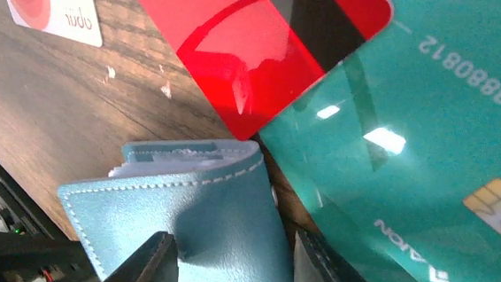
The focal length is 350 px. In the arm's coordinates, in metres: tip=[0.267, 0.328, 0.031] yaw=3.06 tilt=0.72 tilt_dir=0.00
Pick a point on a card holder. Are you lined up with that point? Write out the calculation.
Card holder: at (203, 191)
Going straight down, the gripper lands at: (235, 252)
Error right in the image ~ -0.008 m
Error up in the image ~ 0.019 m
Image right, in the arm's axes = (cos(yaw), sin(yaw)) = (cos(3.06), sin(3.06)) = (-0.997, 0.082)
Image up, in the arm's axes = (-sin(yaw), cos(yaw)) = (-0.082, -0.997)
Move = error right * image right + error up * image up = -0.008 * (-0.997, 0.082) + 0.019 * (-0.082, -0.997) = (0.006, -0.020) m
New position = tip + move = (0.267, 0.328) + (0.006, -0.020) = (0.273, 0.308) m
Length of the move = sqrt(0.006**2 + (-0.020)**2) = 0.021 m
Lined up (within 0.02 m)? 0.021 >= 0.02, so no
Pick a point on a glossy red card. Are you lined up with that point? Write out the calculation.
Glossy red card: at (262, 1)
Going straight down, the gripper lands at: (235, 252)
Error right in the image ~ -0.003 m
Error up in the image ~ 0.064 m
Image right, in the arm's axes = (cos(yaw), sin(yaw)) = (cos(3.06), sin(3.06)) = (-0.997, 0.082)
Image up, in the arm's axes = (-sin(yaw), cos(yaw)) = (-0.082, -0.997)
Move = error right * image right + error up * image up = -0.003 * (-0.997, 0.082) + 0.064 * (-0.082, -0.997) = (-0.002, -0.064) m
New position = tip + move = (0.267, 0.328) + (-0.002, -0.064) = (0.265, 0.264) m
Length of the move = sqrt((-0.002)**2 + (-0.064)**2) = 0.064 m
Lined up (within 0.02 m)? 0.064 >= 0.02, so no
